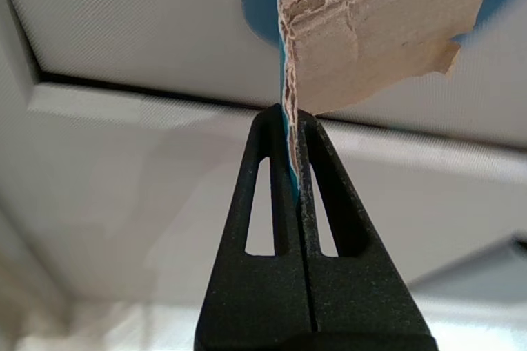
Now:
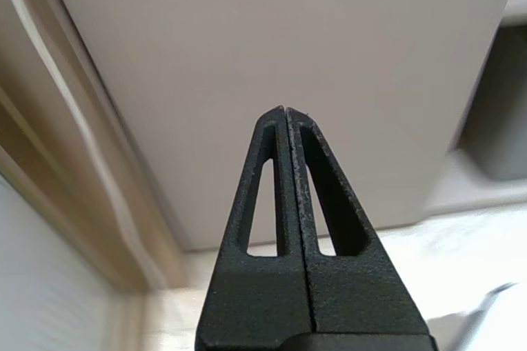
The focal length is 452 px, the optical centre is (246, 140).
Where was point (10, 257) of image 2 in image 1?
out of view
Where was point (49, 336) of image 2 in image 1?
out of view
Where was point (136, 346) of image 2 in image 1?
out of view
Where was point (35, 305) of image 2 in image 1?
out of view
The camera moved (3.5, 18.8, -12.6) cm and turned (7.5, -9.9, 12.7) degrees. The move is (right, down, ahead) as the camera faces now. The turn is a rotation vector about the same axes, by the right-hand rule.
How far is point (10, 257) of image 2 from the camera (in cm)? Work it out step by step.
In image 1: out of view, so can't triangulate
Estimated depth ≈ 44.6 cm
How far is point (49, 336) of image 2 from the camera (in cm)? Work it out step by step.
In image 1: out of view, so can't triangulate
Estimated depth ≈ 51.2 cm
